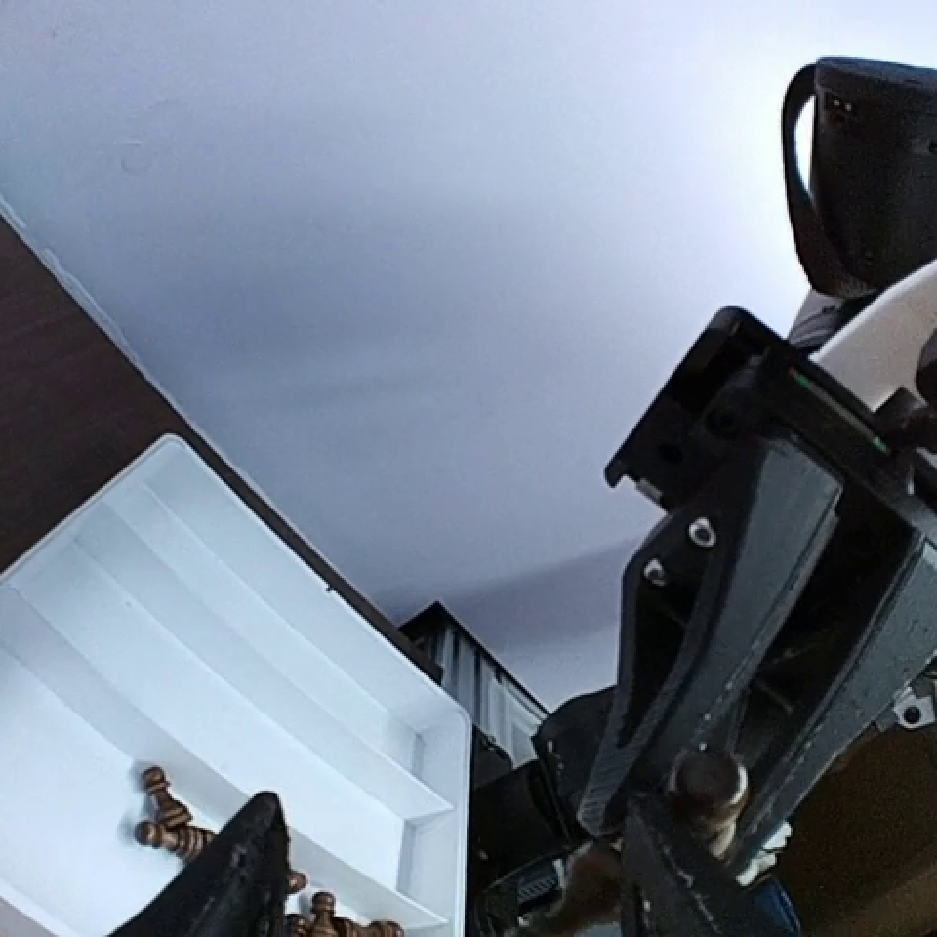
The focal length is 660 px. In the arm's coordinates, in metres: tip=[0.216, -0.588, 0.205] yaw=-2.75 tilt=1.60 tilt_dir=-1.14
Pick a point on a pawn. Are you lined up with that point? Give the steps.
Pawn: pixel (170, 811)
Going straight down, the gripper lands: below the image
Error right in the image ≈ 0.012 m
Error up in the image ≈ 0.098 m
Image right, in the arm's axes = (cos(yaw), sin(yaw)) = (cos(-2.75), sin(-2.75)) = (-0.924, -0.382)
Image up, in the arm's axes = (-sin(yaw), cos(yaw)) = (0.382, -0.924)
Move = error right · image right + error up · image up = 0.012 · (-0.924, -0.382) + 0.098 · (0.382, -0.924) = (0.026, -0.095) m
Target = tip + move = (0.216, -0.588) + (0.026, -0.095) = (0.242, -0.683) m
Length of the move = √(0.026² + (-0.095)²) = 0.098 m
Lined up (within 0.02 m)? 0.098 ≥ 0.02, so no
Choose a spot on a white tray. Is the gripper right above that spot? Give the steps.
White tray: pixel (162, 635)
Going straight down, the gripper lands: below the image
Error right in the image ≈ -0.029 m
Error up in the image ≈ 0.192 m
Image right, in the arm's axes = (cos(yaw), sin(yaw)) = (cos(-2.75), sin(-2.75)) = (-0.924, -0.382)
Image up, in the arm's axes = (-sin(yaw), cos(yaw)) = (0.382, -0.924)
Move = error right · image right + error up · image up = -0.029 · (-0.924, -0.382) + 0.192 · (0.382, -0.924) = (0.100, -0.166) m
Target = tip + move = (0.216, -0.588) + (0.100, -0.166) = (0.316, -0.754) m
Length of the move = √(0.100² + (-0.166)²) = 0.194 m
Lined up (within 0.02 m)? 0.194 ≥ 0.02, so no
